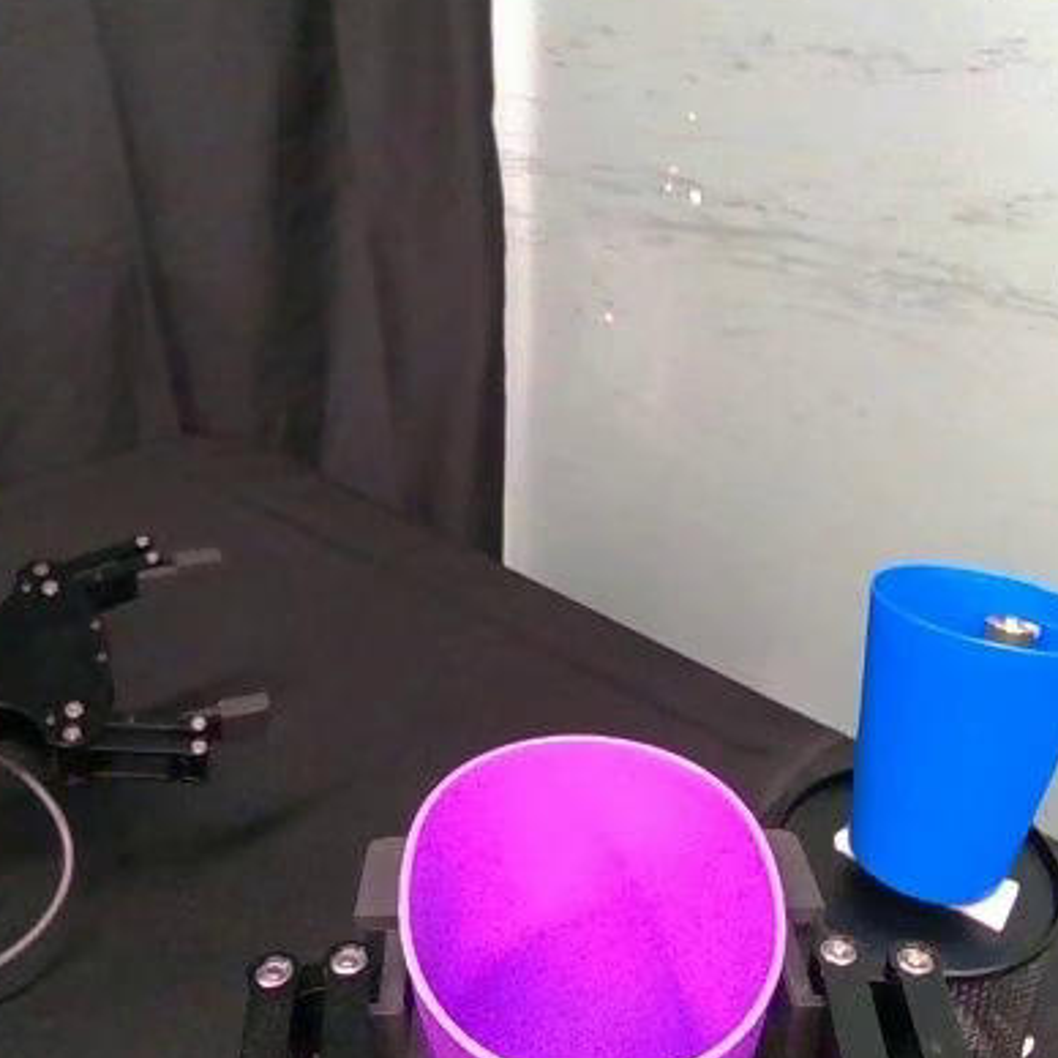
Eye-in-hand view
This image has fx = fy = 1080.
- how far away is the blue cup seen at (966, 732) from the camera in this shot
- 27 cm.
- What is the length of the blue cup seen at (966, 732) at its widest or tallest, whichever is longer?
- 10 cm.
